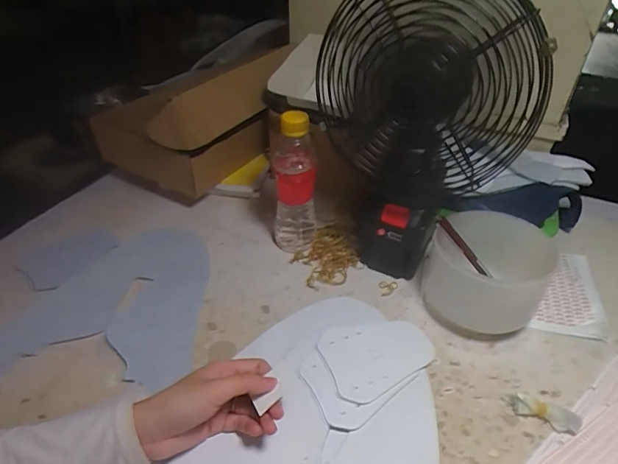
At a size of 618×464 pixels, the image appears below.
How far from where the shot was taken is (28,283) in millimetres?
516

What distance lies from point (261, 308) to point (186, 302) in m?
0.094

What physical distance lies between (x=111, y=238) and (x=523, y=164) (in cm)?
61.6

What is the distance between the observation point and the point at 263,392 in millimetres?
351

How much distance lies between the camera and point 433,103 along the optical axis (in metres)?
0.401

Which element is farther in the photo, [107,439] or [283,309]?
[283,309]

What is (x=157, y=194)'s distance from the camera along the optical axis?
694 mm

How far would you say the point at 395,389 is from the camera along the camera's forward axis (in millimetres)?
406

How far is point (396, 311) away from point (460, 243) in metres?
0.110

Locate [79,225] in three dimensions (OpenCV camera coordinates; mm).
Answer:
(-346, -11, 621)

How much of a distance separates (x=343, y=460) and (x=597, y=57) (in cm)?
82.7

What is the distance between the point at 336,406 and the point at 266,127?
455mm

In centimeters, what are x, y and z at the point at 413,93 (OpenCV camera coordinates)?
(10.1, -13.4, 39.8)

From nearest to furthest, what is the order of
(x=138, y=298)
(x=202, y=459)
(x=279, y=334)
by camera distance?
(x=202, y=459) → (x=279, y=334) → (x=138, y=298)

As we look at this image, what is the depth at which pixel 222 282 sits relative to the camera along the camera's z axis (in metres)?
0.530

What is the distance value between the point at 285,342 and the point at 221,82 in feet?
1.354

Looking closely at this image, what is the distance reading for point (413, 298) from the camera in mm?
509

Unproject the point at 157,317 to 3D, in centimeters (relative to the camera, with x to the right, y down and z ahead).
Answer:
(-17.7, 10.0, 48.3)

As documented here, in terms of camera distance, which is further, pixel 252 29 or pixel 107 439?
pixel 252 29

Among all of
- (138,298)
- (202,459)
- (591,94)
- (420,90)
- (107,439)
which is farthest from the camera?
(591,94)

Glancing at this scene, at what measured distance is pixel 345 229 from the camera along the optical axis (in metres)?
0.592

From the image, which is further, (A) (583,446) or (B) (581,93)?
(B) (581,93)

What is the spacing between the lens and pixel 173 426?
32.2 cm
